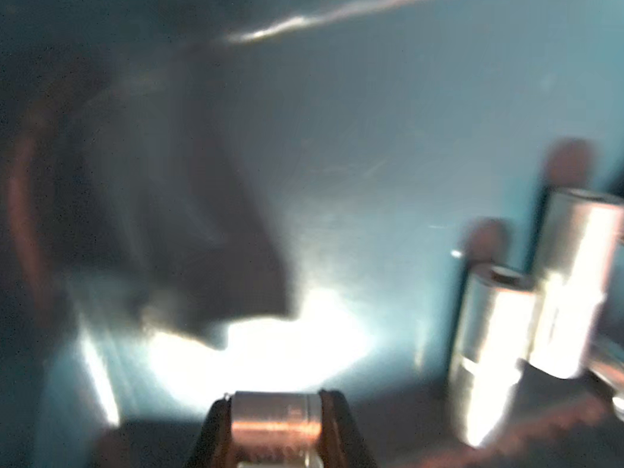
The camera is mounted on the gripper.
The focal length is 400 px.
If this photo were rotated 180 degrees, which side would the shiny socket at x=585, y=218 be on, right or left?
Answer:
left
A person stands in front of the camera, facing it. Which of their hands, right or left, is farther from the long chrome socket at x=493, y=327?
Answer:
right
